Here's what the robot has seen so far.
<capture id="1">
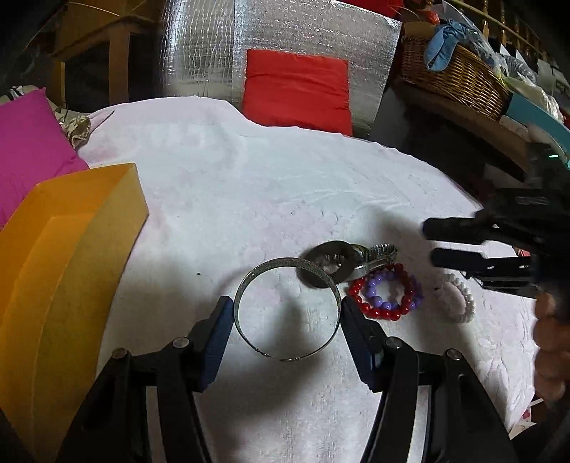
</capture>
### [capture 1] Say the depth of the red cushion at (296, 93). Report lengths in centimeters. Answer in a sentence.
The depth is 61.4 centimeters.

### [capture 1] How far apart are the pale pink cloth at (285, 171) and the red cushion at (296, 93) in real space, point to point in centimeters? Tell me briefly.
Just about 51.2 centimeters.

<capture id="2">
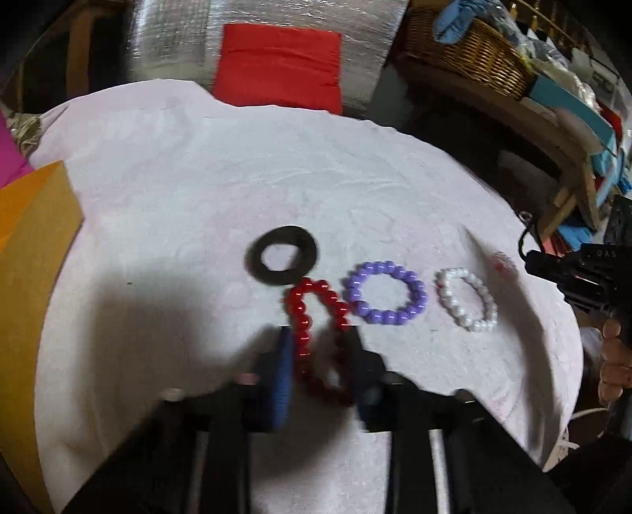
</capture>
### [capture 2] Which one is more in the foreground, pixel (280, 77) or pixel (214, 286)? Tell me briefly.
Pixel (214, 286), by the look of it.

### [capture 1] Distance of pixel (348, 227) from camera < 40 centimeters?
Yes

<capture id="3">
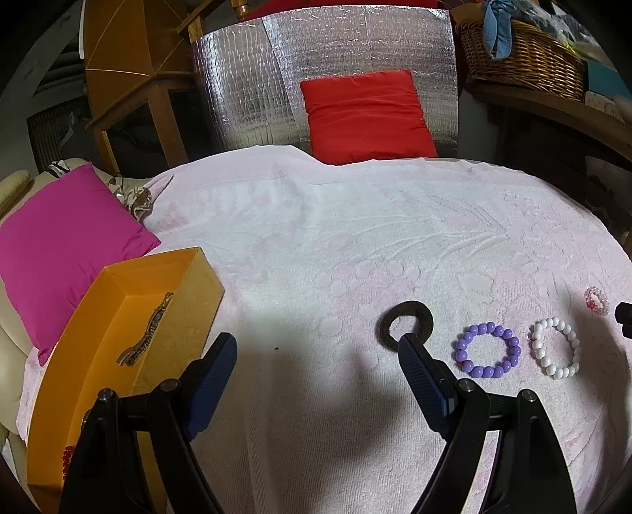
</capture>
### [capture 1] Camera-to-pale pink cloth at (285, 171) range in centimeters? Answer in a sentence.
The pale pink cloth at (285, 171) sits about 30.8 centimeters away.

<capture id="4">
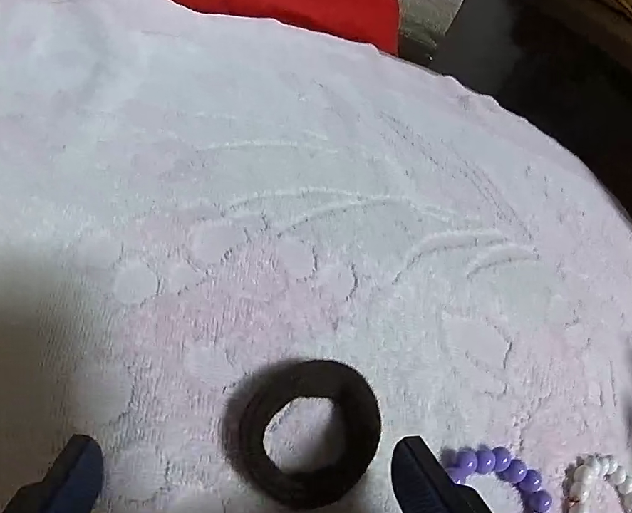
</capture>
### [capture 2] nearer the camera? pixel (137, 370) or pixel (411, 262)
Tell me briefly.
Pixel (137, 370), I think.

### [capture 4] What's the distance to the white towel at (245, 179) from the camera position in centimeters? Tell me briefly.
About 20.0 centimeters.

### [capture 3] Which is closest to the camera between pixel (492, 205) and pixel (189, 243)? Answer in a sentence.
Pixel (492, 205) is nearer the lens.

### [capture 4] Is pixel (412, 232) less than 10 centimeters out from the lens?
No

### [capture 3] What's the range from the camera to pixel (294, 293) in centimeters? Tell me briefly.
23.9 centimeters from the camera.

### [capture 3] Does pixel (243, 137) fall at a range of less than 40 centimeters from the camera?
No

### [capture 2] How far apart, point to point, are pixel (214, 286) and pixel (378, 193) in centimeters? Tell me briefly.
Approximately 19.0 centimeters.

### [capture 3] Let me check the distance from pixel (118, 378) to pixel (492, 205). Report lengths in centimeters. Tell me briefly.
Just about 55.9 centimeters.

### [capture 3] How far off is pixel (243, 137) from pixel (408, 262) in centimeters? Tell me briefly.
Straight line: 89.6 centimeters.

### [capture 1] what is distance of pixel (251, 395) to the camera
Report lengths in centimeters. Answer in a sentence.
Its depth is about 11.0 centimeters.

